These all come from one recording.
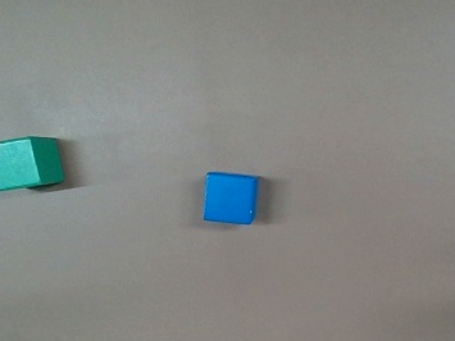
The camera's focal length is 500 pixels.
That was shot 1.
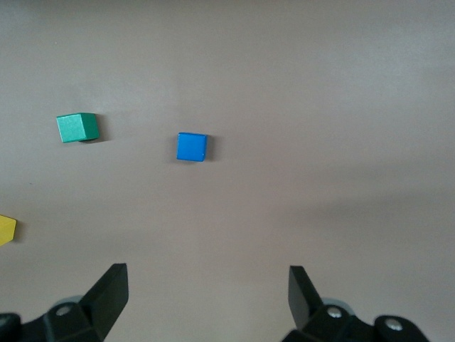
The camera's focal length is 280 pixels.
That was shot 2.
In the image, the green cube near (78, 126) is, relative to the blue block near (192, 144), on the left.
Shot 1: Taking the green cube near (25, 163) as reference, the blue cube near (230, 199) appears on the right side in the photo.
